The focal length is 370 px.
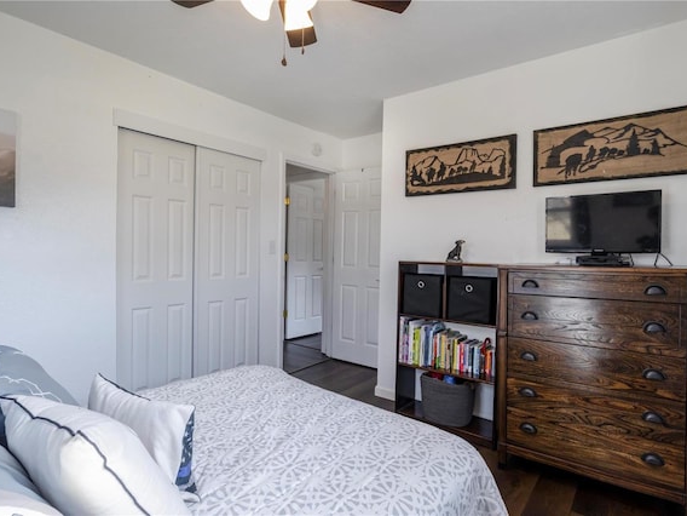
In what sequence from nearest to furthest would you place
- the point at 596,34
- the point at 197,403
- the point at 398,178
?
the point at 197,403 < the point at 596,34 < the point at 398,178

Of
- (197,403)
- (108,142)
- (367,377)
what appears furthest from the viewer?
(367,377)

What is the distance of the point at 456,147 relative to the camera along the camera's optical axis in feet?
9.10

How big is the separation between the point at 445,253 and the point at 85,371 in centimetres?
262

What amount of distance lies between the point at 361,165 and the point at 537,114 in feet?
6.72

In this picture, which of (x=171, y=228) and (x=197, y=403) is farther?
(x=171, y=228)

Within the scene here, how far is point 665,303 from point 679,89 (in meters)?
1.24

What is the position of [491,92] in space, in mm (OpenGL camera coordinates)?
(1071, 1192, -2633)

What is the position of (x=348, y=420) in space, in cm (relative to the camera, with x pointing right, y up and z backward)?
(2, -61, -137)

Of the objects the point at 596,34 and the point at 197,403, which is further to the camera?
the point at 596,34

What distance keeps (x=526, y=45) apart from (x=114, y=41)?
2613 millimetres

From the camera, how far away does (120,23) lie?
2.19 m

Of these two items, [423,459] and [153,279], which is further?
[153,279]

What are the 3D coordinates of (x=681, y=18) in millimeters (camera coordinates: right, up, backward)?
(1856, 1311, -1978)

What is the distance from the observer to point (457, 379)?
8.49 feet

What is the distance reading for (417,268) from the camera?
2.97 meters

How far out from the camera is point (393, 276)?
3.10 metres

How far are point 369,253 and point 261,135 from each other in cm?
160

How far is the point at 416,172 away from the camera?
2.98m

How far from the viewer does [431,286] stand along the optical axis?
2.62 metres

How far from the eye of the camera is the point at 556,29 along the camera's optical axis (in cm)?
210

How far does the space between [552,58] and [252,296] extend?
297 cm

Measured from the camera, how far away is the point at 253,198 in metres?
3.44
